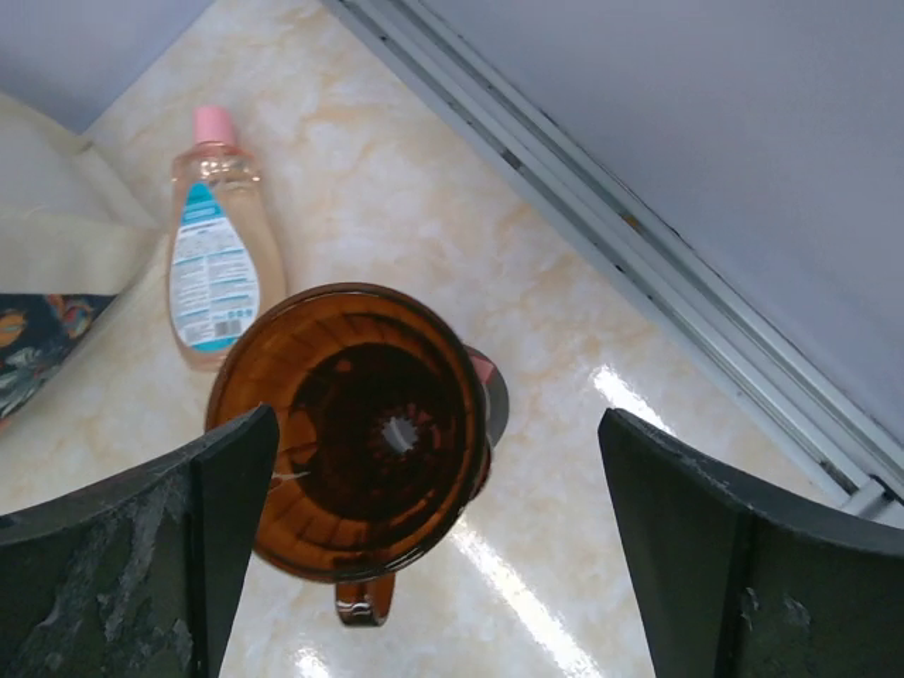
<question>If the gripper were to line up with the pink cap seen at (213, 126), would it shift left or right?
1. left
2. right</question>
<answer>1.</answer>
<question>How far must you still advance to be level with the pink cap seen at (213, 126)?
1. 652mm
2. 317mm</question>
<answer>2.</answer>
